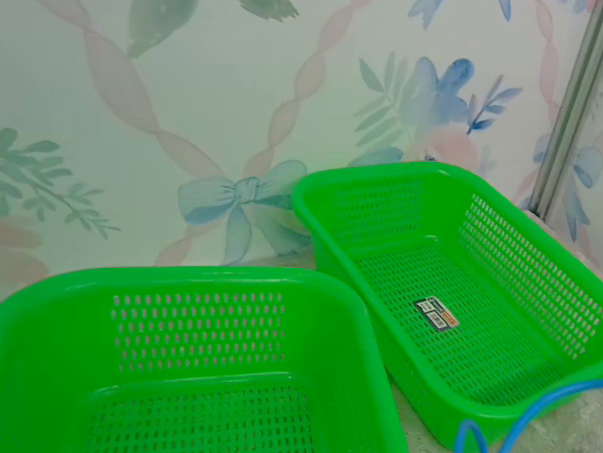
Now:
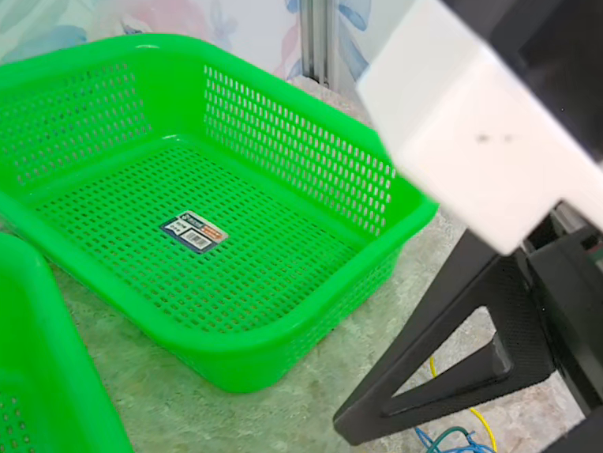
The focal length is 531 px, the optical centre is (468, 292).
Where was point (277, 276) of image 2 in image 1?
[489, 367]
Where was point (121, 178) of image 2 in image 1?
[392, 258]
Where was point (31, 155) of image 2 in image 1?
[345, 228]
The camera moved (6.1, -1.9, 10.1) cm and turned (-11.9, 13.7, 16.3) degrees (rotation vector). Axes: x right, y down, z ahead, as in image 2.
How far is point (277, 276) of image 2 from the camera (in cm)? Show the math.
Match in image 1: (489, 367)
Lens distortion: small
With the camera's turn undone = (489, 367) rotated by (11.9, -13.7, -16.3) degrees = (367, 267)
Shift in x = 367 − 277 = 90 px
Pixels from centre = 367 − 468 = -101 px
Depth = (focal length × move right − pixels from centre × move ahead) ÷ shift = (531 × 6.1 − (-101) × 10.1) ÷ 90 = (3239.1 − (-1020.1)) ÷ 90 = 4259.2 ÷ 90 = 47.3 cm
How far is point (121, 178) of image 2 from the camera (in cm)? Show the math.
Match in image 1: (392, 258)
Lens distortion: small, but non-square pixels can throw off triangulation
Depth by eye ≈ 53.1 cm
